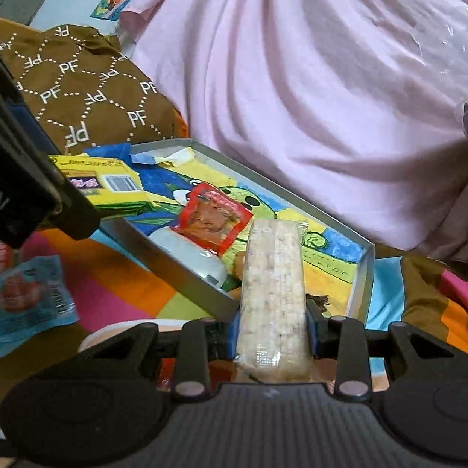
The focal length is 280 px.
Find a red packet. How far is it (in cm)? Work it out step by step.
Pixel: (212, 219)
Endpoints: (186, 204), (237, 235)
Apparent size = √((237 − 186)² + (235 − 204)²) = 60 px
Real size ≈ 6.5 cm
Distance = focal length × real size / apparent size = 280 × 6.5 / 60 = 30.3 cm
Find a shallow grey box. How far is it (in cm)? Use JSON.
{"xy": [216, 302], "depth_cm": 21.0}
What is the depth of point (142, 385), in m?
0.05
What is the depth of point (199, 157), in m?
0.45
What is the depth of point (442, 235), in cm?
48.2
